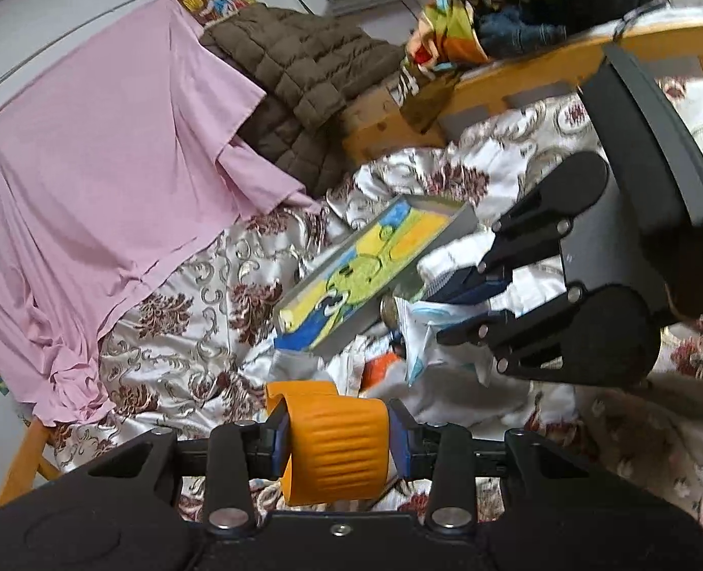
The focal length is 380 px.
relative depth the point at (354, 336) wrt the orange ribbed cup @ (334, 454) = 41cm
